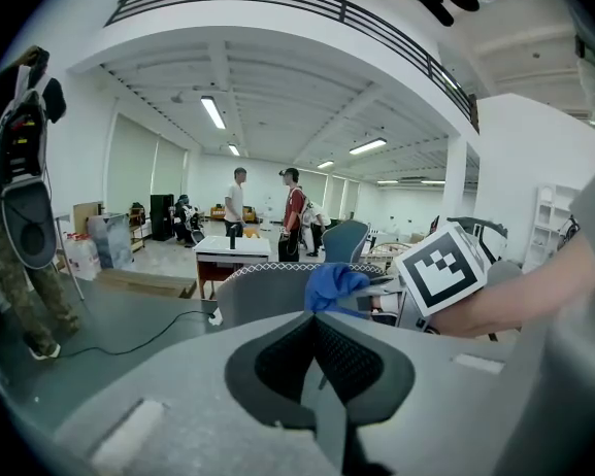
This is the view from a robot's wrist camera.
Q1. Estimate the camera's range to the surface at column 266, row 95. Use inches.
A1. I'd estimate 79.2in.

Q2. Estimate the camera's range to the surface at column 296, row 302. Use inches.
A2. I'd estimate 10.6in.

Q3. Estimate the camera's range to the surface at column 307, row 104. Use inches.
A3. I'd estimate 85.7in.

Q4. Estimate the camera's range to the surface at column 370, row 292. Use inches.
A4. I'd estimate 7.1in.

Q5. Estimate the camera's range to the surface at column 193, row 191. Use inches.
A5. I'd estimate 194.2in.

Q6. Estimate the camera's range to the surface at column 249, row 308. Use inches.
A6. I'd estimate 10.5in.

